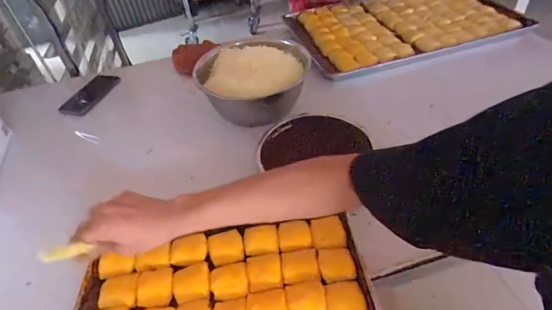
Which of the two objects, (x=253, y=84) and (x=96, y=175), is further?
(x=96, y=175)

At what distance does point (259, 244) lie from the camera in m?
0.529

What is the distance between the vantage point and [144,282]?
0.505m

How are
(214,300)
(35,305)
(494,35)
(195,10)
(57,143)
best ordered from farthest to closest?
(195,10) > (57,143) > (494,35) > (35,305) > (214,300)

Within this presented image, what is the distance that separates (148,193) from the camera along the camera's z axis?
112.3 cm

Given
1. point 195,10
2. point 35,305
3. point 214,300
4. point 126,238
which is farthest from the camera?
point 195,10

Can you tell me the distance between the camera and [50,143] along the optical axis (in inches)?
38.97

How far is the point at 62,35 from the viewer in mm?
942

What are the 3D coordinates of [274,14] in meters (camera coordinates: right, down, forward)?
(-0.014, -0.989, 2.419)

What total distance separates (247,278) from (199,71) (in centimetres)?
43.3

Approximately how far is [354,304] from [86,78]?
97.1cm

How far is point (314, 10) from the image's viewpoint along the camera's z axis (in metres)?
1.081

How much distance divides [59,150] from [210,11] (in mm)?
1616

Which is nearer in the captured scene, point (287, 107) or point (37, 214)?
point (287, 107)

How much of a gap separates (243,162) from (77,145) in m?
0.501

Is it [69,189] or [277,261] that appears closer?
[277,261]

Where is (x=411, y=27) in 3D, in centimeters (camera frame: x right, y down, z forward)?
(38.5, -36.3, 99.2)

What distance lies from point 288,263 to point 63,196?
0.855 metres

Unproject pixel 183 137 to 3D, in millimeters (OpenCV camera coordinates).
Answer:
(-275, -52, 1018)

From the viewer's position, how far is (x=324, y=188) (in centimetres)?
43.3

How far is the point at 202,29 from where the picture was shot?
7.763 feet

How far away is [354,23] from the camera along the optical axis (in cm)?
102.9

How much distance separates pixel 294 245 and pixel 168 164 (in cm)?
67.4
